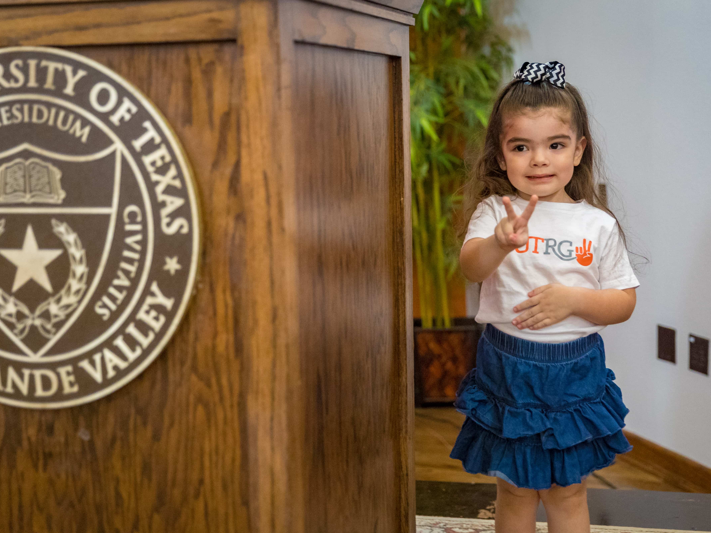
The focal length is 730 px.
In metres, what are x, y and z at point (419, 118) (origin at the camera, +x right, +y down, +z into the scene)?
(0.24, -0.55, 2.73)

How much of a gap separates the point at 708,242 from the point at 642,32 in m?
0.70

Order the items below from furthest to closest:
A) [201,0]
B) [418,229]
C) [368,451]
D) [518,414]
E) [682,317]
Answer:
[418,229] > [682,317] > [518,414] > [368,451] > [201,0]

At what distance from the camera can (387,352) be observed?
97 cm

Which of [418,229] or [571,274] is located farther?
[418,229]

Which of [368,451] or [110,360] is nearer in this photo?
[110,360]

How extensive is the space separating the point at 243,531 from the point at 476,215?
0.79 meters

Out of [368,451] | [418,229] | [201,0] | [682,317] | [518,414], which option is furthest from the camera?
[418,229]

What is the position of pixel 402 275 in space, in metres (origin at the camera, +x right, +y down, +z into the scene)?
(0.06, 0.01, 0.98)

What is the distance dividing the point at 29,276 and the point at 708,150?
1.85m

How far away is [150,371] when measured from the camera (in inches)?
28.7

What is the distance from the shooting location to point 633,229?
2.30 m

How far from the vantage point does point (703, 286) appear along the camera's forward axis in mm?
2069

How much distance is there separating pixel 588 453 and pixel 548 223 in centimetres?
42

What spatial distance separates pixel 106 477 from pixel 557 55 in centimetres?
242

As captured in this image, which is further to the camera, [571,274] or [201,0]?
[571,274]

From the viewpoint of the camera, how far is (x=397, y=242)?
98cm

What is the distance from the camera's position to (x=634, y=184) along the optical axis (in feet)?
7.58

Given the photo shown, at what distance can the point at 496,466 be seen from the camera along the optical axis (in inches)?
51.3

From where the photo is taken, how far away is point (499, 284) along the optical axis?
1326mm

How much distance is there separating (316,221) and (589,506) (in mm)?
1330

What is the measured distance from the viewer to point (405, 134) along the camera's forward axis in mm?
974

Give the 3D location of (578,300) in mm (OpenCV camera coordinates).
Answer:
(386, 59, 1266)
